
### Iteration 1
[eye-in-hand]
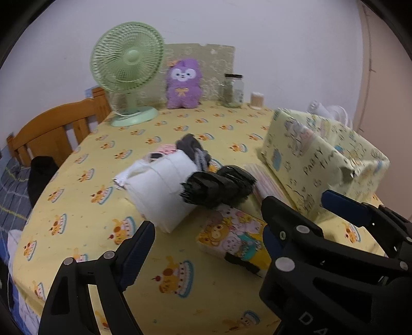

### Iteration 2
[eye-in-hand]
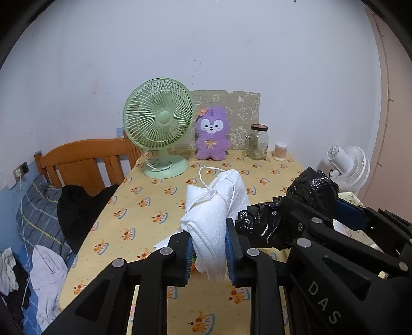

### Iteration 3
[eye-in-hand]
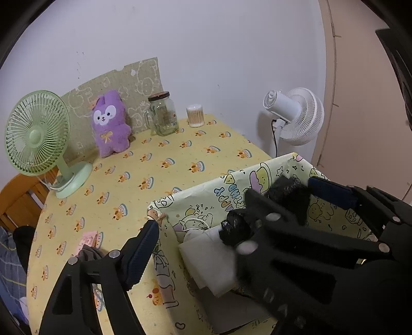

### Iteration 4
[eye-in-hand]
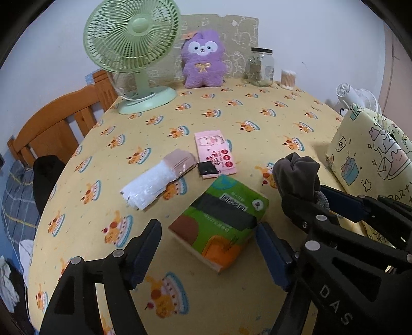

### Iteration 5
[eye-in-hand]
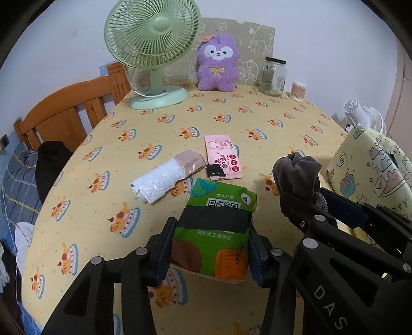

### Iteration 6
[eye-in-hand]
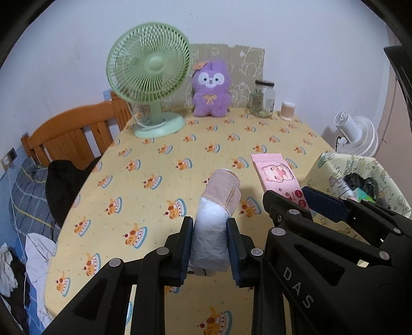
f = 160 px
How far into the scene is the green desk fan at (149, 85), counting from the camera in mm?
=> The scene depth at the green desk fan at (149, 85) is 301 millimetres.
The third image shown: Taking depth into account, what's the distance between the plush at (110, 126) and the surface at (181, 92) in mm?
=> The plush at (110, 126) and the surface at (181, 92) are 298 millimetres apart.
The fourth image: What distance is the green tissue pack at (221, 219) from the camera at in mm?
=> The z-distance from the camera to the green tissue pack at (221, 219) is 118 millimetres.
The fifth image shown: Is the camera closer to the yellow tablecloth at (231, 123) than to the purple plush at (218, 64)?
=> Yes.
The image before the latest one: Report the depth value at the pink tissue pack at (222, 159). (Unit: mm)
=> Seen from the camera, the pink tissue pack at (222, 159) lies at a depth of 202 millimetres.
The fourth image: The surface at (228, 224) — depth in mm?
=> The camera is separated from the surface at (228, 224) by 115 millimetres.
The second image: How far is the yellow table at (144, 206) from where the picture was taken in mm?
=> From the lens, the yellow table at (144, 206) is about 403 millimetres away.
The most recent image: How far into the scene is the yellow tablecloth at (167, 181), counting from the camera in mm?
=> The yellow tablecloth at (167, 181) has a depth from the camera of 298 millimetres.
